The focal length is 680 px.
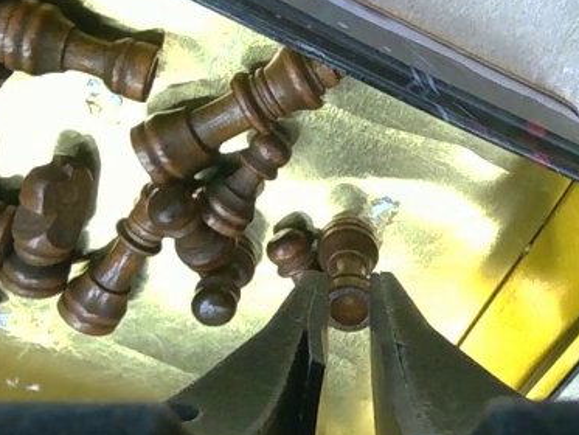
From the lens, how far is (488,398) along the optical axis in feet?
0.25

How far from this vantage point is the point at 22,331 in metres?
0.21

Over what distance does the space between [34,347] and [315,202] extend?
0.10 meters

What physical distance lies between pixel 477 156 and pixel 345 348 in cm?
7.2

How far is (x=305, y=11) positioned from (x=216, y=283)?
0.255ft

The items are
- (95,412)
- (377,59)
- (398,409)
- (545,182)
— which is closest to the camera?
(95,412)

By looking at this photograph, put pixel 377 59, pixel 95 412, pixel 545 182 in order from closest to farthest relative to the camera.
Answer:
pixel 95 412 → pixel 377 59 → pixel 545 182

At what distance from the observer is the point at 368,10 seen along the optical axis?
160mm

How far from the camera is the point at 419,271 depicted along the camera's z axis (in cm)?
19.1

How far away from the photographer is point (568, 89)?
168 mm

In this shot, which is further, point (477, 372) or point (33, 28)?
point (33, 28)

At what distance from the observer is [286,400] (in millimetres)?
80

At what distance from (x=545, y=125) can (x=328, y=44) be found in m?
0.05

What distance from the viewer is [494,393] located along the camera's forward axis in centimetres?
7.9

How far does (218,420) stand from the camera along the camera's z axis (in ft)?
0.23

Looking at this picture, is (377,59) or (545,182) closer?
(377,59)

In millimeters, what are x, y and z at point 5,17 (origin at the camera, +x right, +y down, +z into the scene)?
(-60, -43, 149)

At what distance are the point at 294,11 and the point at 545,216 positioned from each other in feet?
0.32

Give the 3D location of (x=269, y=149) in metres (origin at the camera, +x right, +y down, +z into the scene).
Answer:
(-0.004, -0.017, 0.167)

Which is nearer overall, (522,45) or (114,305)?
(522,45)

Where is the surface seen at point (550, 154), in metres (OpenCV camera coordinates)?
(0.048, -0.012, 0.121)

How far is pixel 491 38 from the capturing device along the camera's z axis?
0.535ft

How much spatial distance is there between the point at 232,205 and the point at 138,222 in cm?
2.5
